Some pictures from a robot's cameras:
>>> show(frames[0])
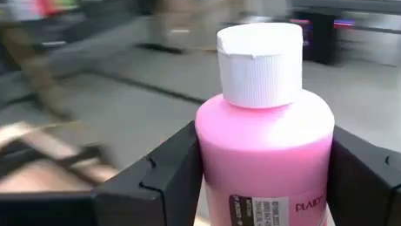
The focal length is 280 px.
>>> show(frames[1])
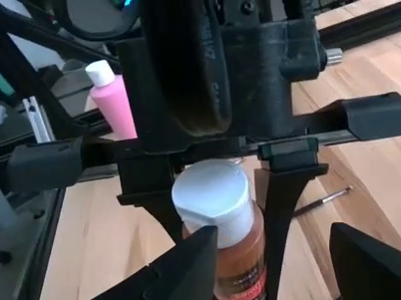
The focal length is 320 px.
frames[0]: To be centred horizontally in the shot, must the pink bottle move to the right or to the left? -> left
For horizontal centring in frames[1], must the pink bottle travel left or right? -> right
